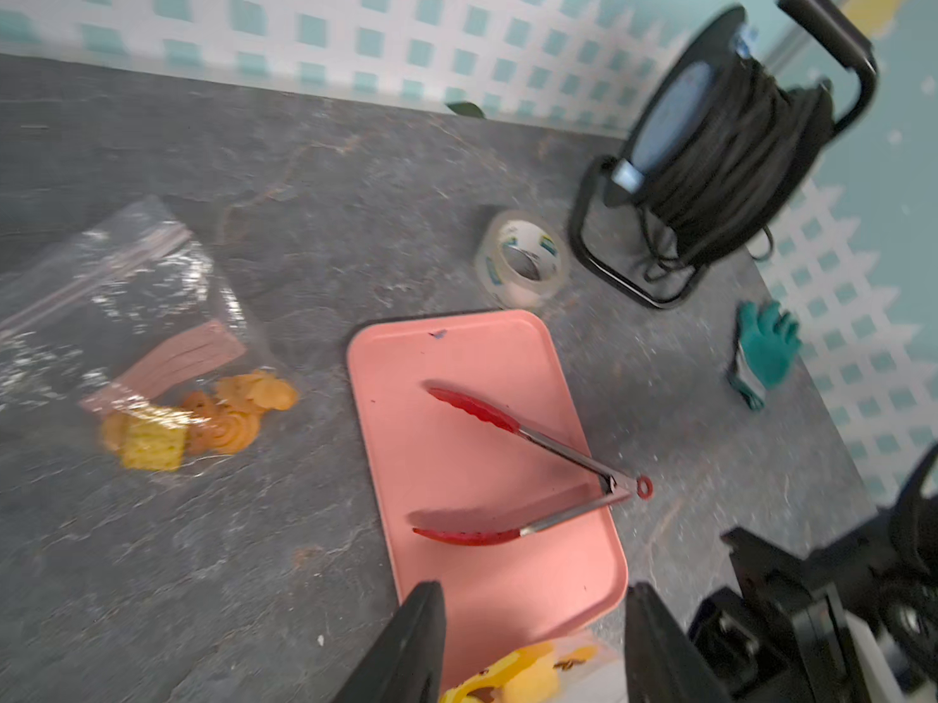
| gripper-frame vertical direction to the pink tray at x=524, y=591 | down |
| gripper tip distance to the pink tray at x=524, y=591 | 33 cm |
